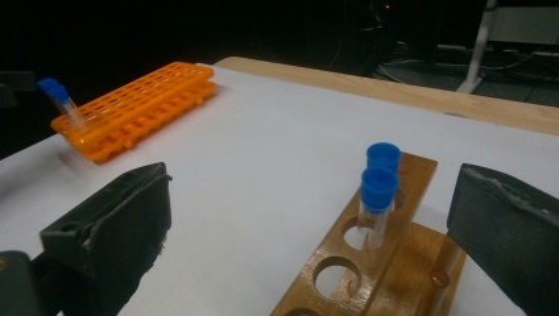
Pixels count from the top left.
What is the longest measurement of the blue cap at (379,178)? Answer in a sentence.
A ruler laid along the blue cap at (379,178) would read about 2.1cm.
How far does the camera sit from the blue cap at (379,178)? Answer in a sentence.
Measured from the camera, the blue cap at (379,178) is 13.2cm away.
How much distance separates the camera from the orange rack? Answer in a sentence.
The camera is separated from the orange rack by 41.5cm.
